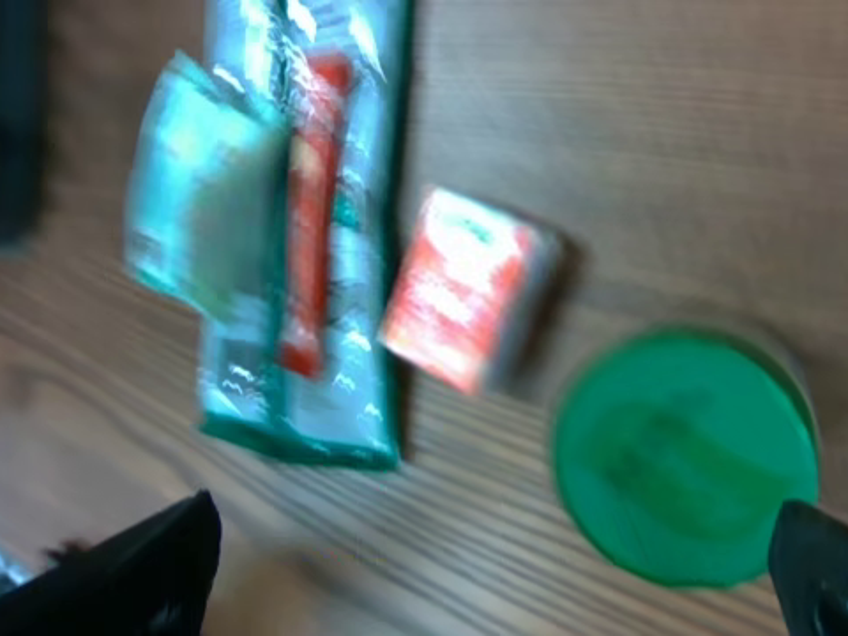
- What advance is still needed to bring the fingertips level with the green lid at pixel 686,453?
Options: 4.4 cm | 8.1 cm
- 4.4 cm
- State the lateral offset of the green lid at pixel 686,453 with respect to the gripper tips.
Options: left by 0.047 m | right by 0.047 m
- right by 0.047 m
